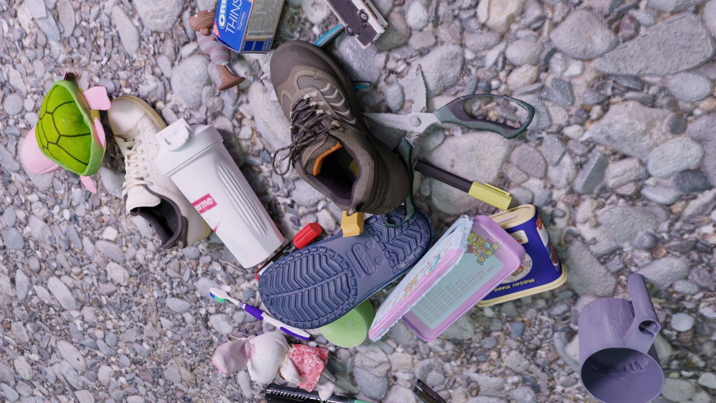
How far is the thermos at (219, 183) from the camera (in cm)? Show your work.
Edges: (170, 124), (262, 262)
Actual size across the line of sight ≈ 23.2 cm
Apparent size = √((262 − 170)² + (262 − 124)²) = 166 px
Focal length ≈ 510 px
Distance from the camera = focal length × actual size / apparent size = 510 × 23.2 / 166 = 71.3 cm
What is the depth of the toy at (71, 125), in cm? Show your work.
Edges: (71, 72), (36, 173)
Actual size across the line of sight ≈ 15.8 cm
Apparent size = √((71 − 36)² + (173 − 72)²) = 107 px
Distance from the camera = focal length × actual size / apparent size = 510 × 15.8 / 107 = 75.3 cm
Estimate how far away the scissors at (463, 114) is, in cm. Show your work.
Edges: (363, 113), (508, 205)
Actual size across the line of sight ≈ 20.4 cm
Apparent size = √((508 − 363)² + (205 − 113)²) = 172 px
Distance from the camera = focal length × actual size / apparent size = 510 × 20.4 / 172 = 60.5 cm
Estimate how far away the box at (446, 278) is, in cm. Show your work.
Edges: (489, 217), (373, 340)
Actual size across the line of sight ≈ 20.1 cm
Apparent size = √((489 − 373)² + (340 − 217)²) = 169 px
Distance from the camera = focal length × actual size / apparent size = 510 × 20.1 / 169 = 60.7 cm
